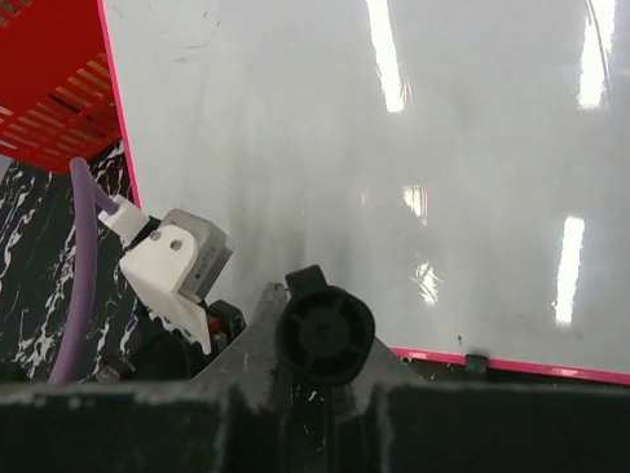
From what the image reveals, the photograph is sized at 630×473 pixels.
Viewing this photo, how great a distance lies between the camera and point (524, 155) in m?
0.267

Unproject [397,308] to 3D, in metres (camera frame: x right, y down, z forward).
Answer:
(0.055, 0.047, 0.334)

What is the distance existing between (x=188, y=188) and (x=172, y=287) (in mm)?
147

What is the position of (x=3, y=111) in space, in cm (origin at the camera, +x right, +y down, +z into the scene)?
(-32.8, -13.1, 52.9)

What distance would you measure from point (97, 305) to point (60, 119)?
0.697 feet

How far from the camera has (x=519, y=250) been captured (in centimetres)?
28.4

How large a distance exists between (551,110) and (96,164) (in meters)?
0.550

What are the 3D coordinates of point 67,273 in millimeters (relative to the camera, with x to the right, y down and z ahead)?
(-288, 43, 590)

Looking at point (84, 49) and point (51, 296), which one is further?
point (51, 296)

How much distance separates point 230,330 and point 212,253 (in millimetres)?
52

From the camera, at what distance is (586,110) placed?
0.247 metres

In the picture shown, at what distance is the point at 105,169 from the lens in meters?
0.623

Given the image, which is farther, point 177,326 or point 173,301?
point 177,326

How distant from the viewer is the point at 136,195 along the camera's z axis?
1.380ft

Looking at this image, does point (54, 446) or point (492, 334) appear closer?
point (54, 446)

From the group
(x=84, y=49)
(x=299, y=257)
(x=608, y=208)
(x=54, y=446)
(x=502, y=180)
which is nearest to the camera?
(x=54, y=446)

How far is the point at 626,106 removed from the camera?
238 mm

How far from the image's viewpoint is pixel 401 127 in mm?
296

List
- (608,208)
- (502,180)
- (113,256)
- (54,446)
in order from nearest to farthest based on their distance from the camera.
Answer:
(54,446) < (608,208) < (502,180) < (113,256)

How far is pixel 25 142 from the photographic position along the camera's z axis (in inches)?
22.66

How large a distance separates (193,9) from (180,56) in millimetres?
33

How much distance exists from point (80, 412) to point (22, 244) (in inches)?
28.27

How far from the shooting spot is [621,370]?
27.0 cm
